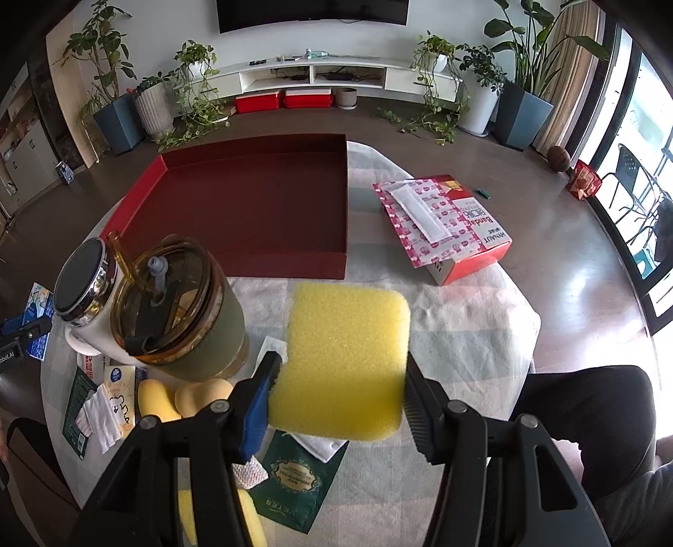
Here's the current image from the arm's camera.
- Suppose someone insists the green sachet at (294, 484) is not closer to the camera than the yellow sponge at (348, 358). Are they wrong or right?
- right
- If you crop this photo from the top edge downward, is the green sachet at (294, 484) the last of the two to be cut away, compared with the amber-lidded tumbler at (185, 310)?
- yes
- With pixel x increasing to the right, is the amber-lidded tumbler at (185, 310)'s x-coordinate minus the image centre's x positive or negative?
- negative
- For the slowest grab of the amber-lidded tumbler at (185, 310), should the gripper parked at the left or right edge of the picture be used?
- right
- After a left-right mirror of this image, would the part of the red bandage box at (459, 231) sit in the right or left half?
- left
